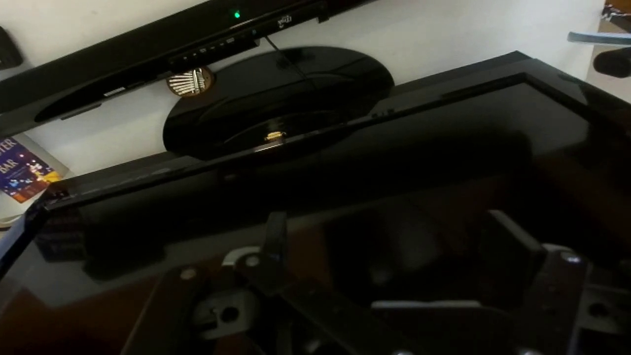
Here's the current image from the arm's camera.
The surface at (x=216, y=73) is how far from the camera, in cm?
About 57.2 cm
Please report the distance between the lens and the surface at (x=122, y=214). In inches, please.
About 18.6 in
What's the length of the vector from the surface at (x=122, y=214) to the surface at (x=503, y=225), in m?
About 0.467 m
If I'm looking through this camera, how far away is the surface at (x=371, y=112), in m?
About 0.524 m
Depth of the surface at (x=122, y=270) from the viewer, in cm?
About 38.1 cm
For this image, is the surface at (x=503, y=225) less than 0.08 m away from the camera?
Nope
